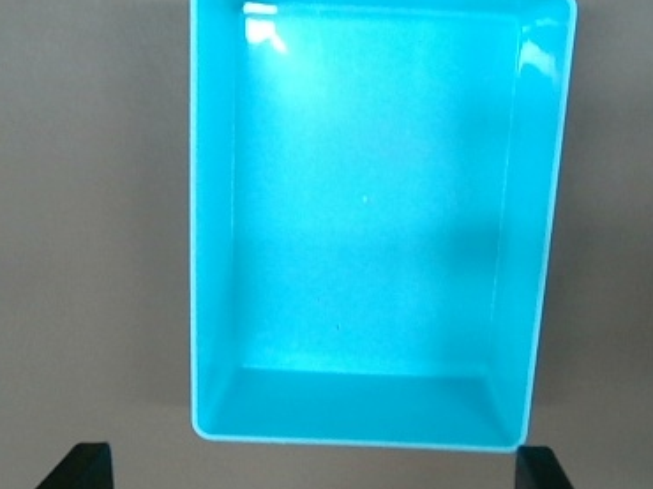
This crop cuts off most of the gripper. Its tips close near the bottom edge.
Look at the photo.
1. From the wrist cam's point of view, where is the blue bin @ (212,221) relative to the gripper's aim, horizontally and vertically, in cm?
left by 9.6 centimetres and up by 3.6 centimetres
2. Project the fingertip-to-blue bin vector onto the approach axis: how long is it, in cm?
34.0 centimetres
